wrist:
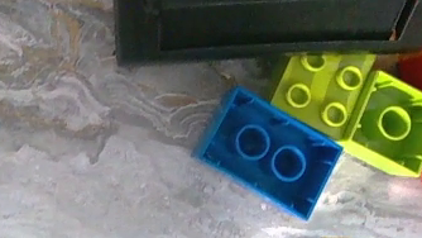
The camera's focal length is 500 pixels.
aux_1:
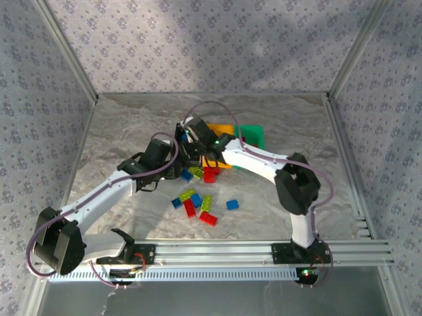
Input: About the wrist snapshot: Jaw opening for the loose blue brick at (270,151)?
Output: 31 mm.
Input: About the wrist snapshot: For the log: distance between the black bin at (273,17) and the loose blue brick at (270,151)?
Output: 53 mm.
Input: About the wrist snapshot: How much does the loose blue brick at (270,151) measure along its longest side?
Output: 50 mm.
